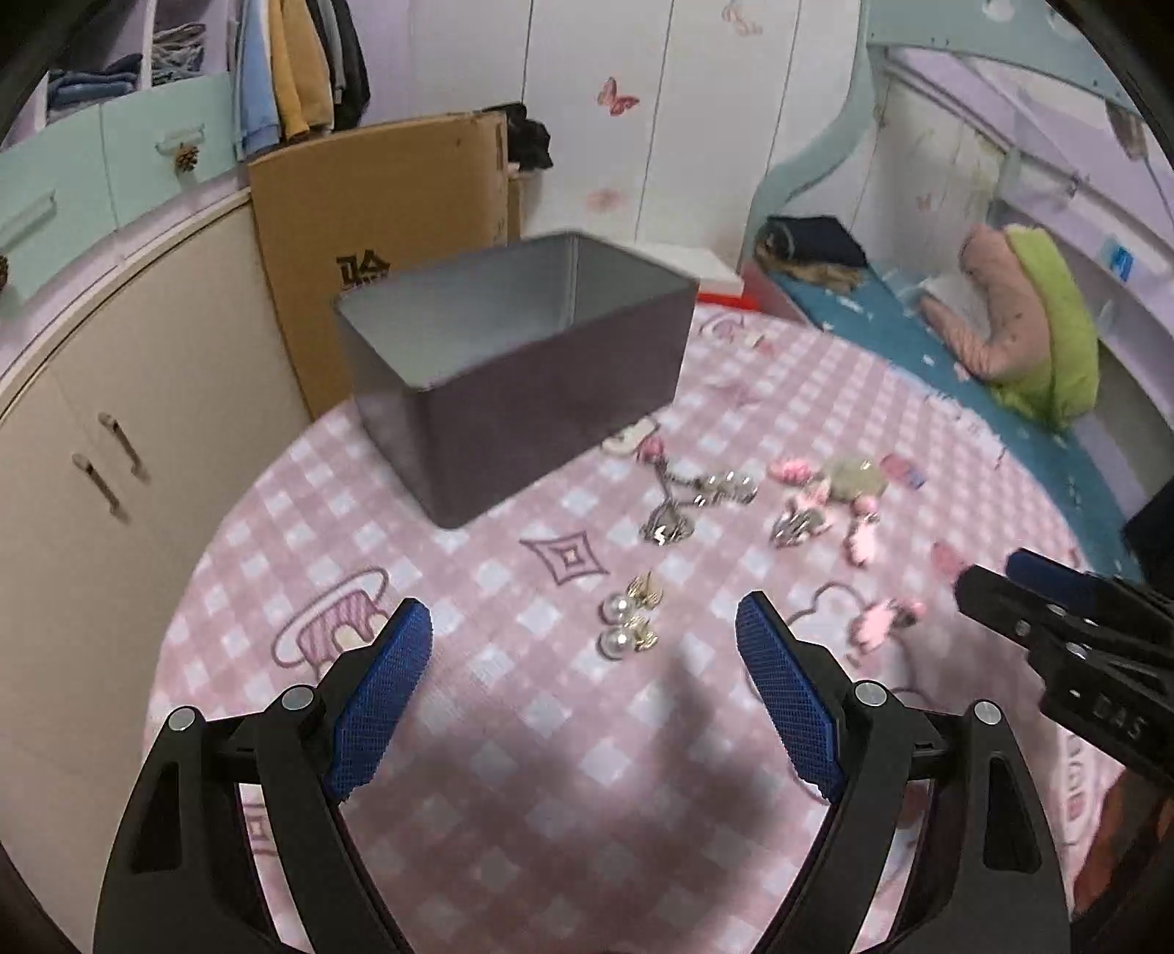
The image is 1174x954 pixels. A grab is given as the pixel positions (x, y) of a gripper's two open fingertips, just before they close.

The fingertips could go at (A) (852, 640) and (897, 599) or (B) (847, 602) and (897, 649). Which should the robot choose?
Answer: B

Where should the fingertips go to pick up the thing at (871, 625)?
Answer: [[844, 600], [901, 649]]

